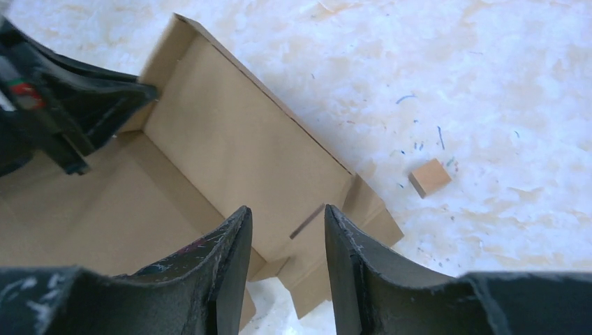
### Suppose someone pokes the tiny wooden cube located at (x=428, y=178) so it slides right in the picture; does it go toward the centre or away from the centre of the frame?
Away from the centre.

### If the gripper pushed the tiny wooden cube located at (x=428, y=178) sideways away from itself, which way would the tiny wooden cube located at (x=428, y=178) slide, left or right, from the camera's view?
Right.

